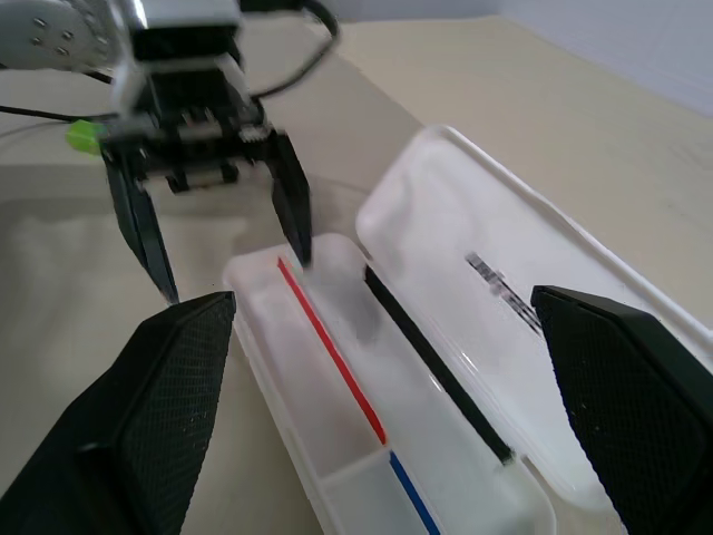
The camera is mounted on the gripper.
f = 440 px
[request] At what distance from the camera does point (344, 266) appear, in m?
[reply] 0.27 meters
[request] Which is nearer to us in this shot, point (222, 279) or point (507, 207)?
[reply] point (507, 207)
[request] camera to point (508, 240) longer than camera to point (173, 378)? (yes/no)
[reply] yes
[request] How far from the camera would you say point (501, 353) is, in m?
[reply] 0.21 meters
[request] What's the depth to point (41, 51), in m?
[reply] 0.24 meters
